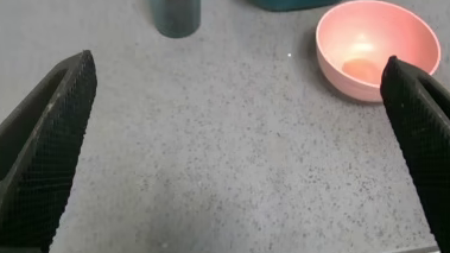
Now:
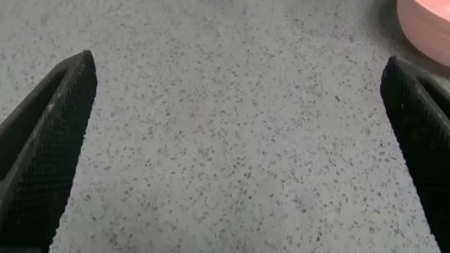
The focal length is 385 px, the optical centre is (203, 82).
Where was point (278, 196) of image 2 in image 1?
[241, 221]
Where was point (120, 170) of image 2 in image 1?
[128, 218]
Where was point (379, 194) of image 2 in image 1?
[308, 209]
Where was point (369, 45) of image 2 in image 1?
[301, 81]
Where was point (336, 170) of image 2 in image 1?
[279, 195]
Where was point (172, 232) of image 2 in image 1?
out of view
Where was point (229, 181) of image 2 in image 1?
[206, 215]
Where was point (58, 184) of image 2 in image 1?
on the gripper
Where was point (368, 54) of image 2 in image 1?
[299, 90]
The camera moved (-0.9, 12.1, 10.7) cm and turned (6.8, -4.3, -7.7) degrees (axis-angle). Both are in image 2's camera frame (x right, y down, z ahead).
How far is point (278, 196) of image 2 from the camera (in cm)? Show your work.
Same point in image 1: (241, 221)
Lens distortion: small
Without the rotation = (241, 221) rotated by (-6.8, 4.3, 7.7) degrees = (250, 283)
Disparity in y = 283 − 196 = 87 px
Pixels from centre = 283 − 82 = 201 px
Depth = (focal length × move down − pixels from centre × move ahead) ÷ disparity = (385 × 12.1 − 201 × 10.7) ÷ 87 = (4658.5 − 2150.7) ÷ 87 = 2507.8 ÷ 87 = 28.8 cm
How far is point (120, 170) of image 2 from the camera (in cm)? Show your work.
Same point in image 1: (128, 218)
Lens distortion: small
Without the rotation = (128, 218) rotated by (-6.8, 4.3, 7.7) degrees = (133, 259)
Disparity in y = 259 − 170 = 89 px
Pixels from centre = 259 − 82 = 177 px
Depth = (focal length × move down − pixels from centre × move ahead) ÷ disparity = (385 × 12.1 − 177 × 10.7) ÷ 89 = (4658.5 − 1893.9) ÷ 89 = 2764.6 ÷ 89 = 31.1 cm
